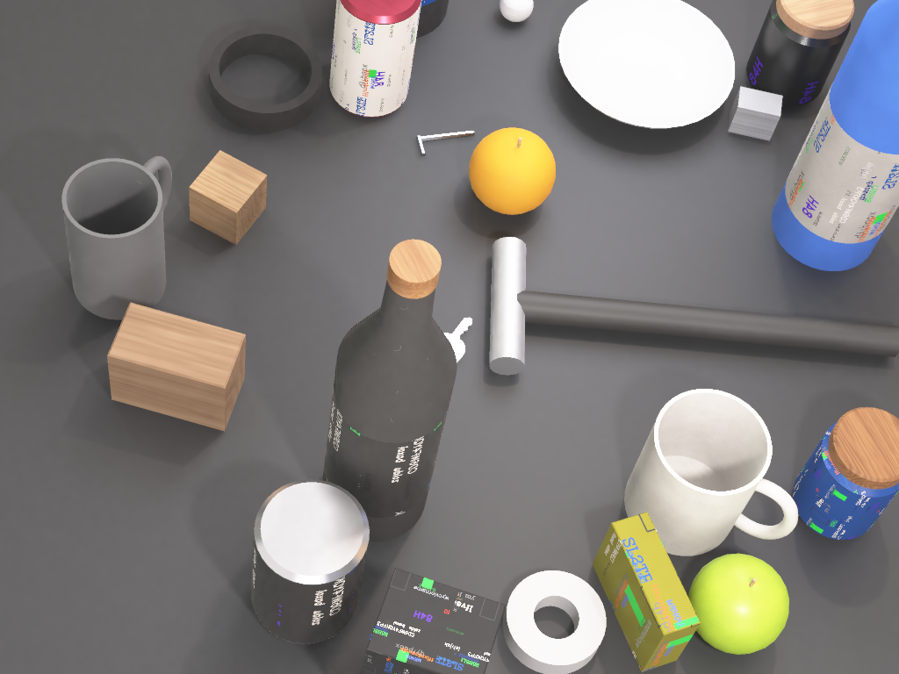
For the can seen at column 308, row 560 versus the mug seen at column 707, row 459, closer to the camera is the can.
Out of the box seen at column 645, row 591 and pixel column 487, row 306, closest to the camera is the box seen at column 645, row 591.
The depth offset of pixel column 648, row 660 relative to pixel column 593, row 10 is -0.31 metres.
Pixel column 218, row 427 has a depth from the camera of 1.23 metres.
